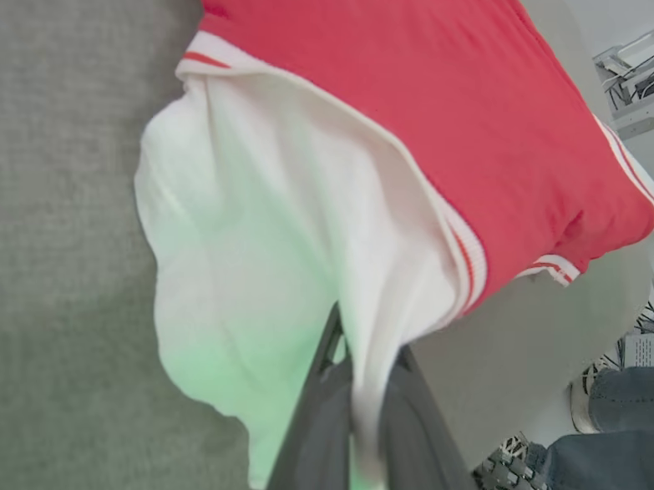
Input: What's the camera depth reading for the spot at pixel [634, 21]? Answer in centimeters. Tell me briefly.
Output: Estimated at 93.0 centimeters.
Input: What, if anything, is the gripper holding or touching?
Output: The gripper is grasping a piece of white fabric between its dark fingers.
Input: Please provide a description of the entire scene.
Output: A red garment with white and red striped trim lies on a grey surface, with white fabric extending from it towards the dark jaws of a gripper. Part of the white fabric has a pale green tint. At the right side, a person's blue trousers and patterned footwear are partly visible, and some metal equipment with cables appears in the upper corner.
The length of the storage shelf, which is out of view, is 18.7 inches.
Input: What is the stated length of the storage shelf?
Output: 18.7 inches
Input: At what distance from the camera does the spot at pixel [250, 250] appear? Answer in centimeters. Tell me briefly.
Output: Somewhere near 15.0 centimeters.
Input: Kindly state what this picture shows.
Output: The picture shows a gripper pulling at the white fabric of a red and white garment on a grey surface.
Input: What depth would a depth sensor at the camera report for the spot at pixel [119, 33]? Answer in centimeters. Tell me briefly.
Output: Somewhere near 15.7 centimeters.
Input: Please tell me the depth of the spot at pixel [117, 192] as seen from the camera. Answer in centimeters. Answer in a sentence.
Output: The spot at pixel [117, 192] sits about 14.6 centimeters away.
